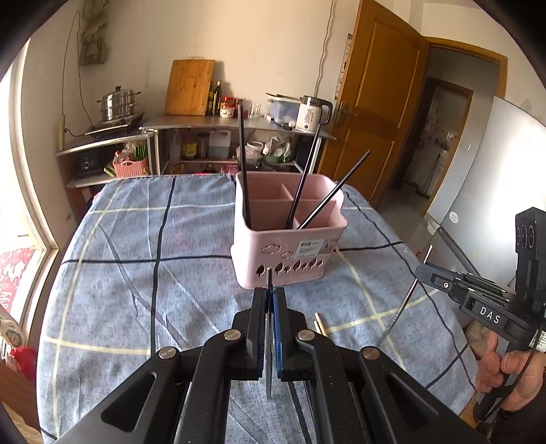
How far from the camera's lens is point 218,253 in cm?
34.6

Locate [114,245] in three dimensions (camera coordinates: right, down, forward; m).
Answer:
(-0.286, 0.011, 0.306)

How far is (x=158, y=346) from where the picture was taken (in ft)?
0.68

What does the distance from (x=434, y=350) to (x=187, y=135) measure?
5.422ft

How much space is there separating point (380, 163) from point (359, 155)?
27.5 centimetres

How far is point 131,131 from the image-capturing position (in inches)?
35.16

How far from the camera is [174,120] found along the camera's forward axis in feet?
3.48

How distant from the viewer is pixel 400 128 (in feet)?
4.47

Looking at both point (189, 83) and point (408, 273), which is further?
point (189, 83)

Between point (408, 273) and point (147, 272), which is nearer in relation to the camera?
point (147, 272)

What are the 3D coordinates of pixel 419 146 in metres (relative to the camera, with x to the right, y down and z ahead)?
(2.398, -1.498, 2.513)

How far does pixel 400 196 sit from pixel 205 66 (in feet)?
9.90

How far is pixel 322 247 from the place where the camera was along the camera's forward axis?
0.30 meters

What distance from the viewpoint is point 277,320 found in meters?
0.09

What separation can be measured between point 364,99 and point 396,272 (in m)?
1.38

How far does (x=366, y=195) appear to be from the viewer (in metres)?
1.80

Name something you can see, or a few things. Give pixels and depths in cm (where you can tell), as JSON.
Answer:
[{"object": "steamer pot", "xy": [117, 104], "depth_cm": 81.0}, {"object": "pale wooden chopstick", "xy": [320, 322], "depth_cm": 27.6}, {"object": "blue checked cloth", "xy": [136, 273], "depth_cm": 27.8}, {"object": "wooden door", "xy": [378, 102], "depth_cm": 117.3}, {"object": "slim metal chopstick", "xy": [269, 341]}, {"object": "white kettle", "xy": [312, 114], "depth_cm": 109.6}]

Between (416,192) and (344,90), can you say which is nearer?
(344,90)
